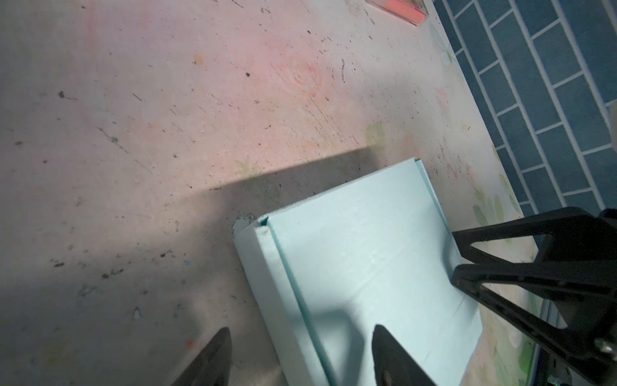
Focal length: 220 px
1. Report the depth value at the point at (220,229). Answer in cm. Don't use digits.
Twelve centimetres
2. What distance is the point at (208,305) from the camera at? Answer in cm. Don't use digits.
Eleven centimetres
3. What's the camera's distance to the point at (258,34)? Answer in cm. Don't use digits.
Eighteen centimetres
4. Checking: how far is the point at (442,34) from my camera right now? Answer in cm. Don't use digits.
Forty-three centimetres
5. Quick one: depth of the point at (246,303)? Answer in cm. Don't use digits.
Twelve centimetres
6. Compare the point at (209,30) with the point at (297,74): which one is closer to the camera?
The point at (209,30)
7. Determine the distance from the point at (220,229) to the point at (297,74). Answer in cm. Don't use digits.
Fourteen centimetres
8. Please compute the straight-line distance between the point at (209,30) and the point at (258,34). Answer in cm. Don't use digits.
Four centimetres
